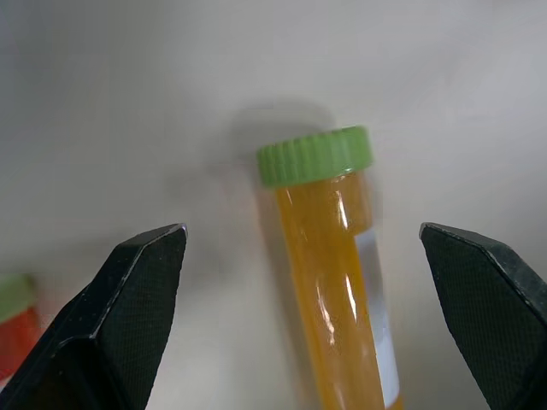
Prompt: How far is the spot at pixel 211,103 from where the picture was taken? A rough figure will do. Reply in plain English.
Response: It's roughly 113 millimetres from the lens.

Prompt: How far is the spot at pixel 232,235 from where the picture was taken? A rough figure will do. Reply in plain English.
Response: It's roughly 117 millimetres from the lens.

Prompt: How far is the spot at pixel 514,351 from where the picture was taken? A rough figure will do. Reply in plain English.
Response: It's roughly 63 millimetres from the lens.

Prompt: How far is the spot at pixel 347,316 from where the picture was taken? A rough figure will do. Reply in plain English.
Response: It's roughly 99 millimetres from the lens.

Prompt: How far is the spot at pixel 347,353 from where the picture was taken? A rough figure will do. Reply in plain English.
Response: It's roughly 101 millimetres from the lens.

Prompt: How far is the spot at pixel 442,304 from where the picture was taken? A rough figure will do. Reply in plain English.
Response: It's roughly 90 millimetres from the lens.

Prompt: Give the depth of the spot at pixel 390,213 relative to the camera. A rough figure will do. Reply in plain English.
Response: 116 millimetres.

